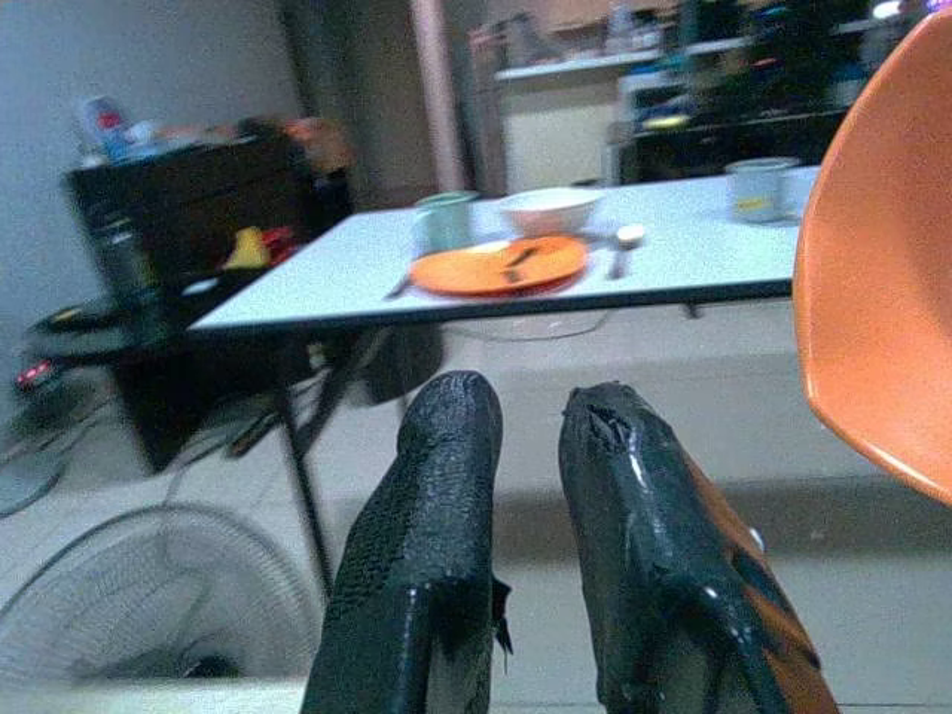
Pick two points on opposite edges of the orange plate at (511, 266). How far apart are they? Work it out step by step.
Actual size ≈ 21.6 cm
Edges: (415, 282), (585, 255)
Size in the image = √((585 - 415)² + (282 - 255)²) = 172 px
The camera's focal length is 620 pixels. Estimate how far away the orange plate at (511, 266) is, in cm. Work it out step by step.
Depth = focal length × actual size / size in the image = 620 × 21.6 / 172 = 77.9 cm
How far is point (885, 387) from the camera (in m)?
0.22
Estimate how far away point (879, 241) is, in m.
0.22
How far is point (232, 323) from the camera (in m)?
0.75
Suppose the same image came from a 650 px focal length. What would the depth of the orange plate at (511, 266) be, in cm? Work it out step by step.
Depth = focal length × actual size / size in the image = 650 × 21.6 / 172 = 81.6 cm
